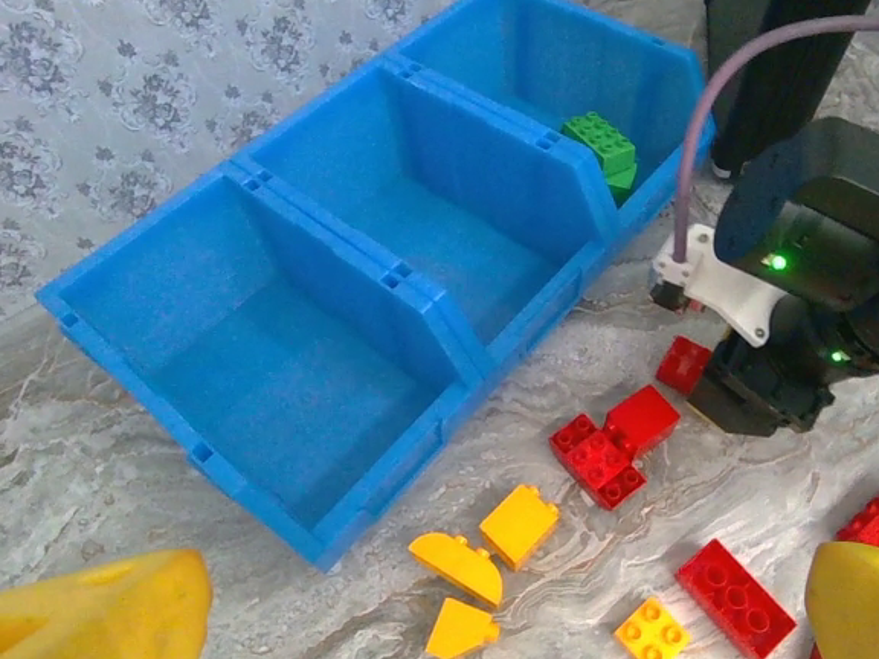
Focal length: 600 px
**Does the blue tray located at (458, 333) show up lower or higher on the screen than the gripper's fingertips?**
Higher.

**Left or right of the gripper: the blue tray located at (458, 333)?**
Left.

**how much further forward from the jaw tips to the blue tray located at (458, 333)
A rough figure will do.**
~27 centimeters.

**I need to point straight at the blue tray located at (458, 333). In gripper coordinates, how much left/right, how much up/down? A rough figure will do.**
Left: 3 centimeters, down: 8 centimeters.

